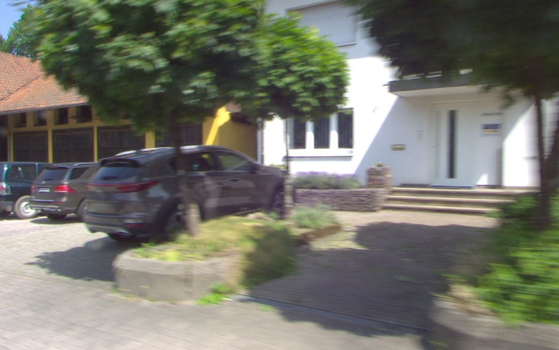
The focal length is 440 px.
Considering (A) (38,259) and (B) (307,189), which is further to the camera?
(B) (307,189)

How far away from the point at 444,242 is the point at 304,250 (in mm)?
2240

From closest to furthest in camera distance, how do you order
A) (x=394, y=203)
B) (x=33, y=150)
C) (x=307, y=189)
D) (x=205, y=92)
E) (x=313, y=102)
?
(x=205, y=92)
(x=313, y=102)
(x=394, y=203)
(x=307, y=189)
(x=33, y=150)

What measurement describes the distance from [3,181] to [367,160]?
11690 millimetres

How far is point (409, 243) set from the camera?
6798mm

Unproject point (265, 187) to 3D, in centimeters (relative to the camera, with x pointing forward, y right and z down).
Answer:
(910, -26, 24)

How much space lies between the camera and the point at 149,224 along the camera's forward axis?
7035 millimetres

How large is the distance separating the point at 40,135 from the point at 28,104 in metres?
2.77

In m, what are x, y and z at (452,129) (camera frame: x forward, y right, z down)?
(10.39, 4.22, -1.07)

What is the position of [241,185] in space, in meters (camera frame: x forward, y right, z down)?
(8.52, -0.72, 0.19)

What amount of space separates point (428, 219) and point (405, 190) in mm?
1646

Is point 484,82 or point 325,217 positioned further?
point 325,217

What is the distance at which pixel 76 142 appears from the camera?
23228 millimetres

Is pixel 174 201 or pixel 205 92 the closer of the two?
pixel 205 92

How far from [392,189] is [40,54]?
765 centimetres

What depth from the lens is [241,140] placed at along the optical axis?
61.4 feet

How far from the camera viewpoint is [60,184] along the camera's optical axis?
1358cm

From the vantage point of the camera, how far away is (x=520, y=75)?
525 centimetres

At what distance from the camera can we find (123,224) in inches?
273

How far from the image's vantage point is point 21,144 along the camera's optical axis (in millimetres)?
26123

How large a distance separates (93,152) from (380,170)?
661 inches

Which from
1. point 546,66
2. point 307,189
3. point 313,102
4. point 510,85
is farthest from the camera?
point 307,189

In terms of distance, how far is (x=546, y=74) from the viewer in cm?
329
